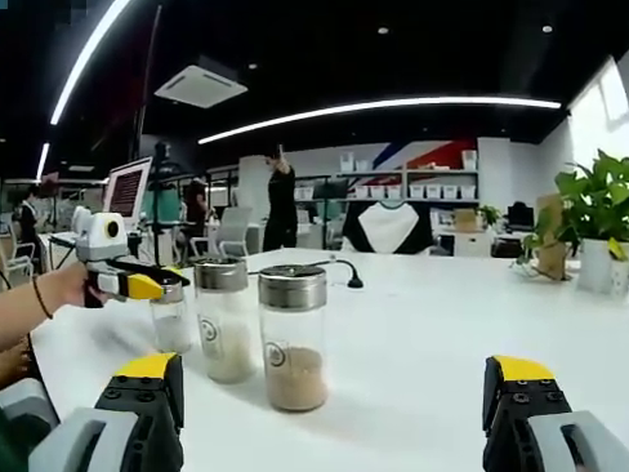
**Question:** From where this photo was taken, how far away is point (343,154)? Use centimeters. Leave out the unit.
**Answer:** 527.8

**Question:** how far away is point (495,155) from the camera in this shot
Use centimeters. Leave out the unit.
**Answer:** 414.8

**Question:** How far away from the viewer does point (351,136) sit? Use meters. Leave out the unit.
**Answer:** 5.261

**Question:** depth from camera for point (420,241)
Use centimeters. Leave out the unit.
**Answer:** 128.3

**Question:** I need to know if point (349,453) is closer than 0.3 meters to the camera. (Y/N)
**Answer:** Y

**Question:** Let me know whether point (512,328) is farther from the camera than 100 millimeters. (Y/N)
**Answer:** Y

